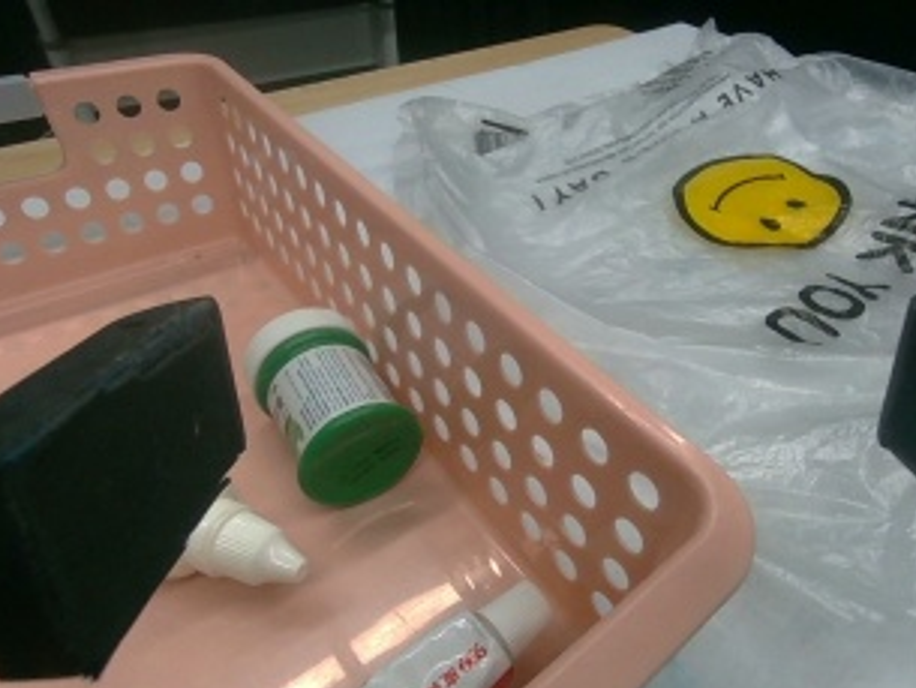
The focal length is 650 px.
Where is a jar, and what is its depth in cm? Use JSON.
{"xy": [331, 407], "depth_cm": 19.0}
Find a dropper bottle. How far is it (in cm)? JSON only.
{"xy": [244, 545], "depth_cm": 17.2}
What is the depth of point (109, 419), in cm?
6.1
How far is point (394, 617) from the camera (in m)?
0.183
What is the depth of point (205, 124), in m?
0.277
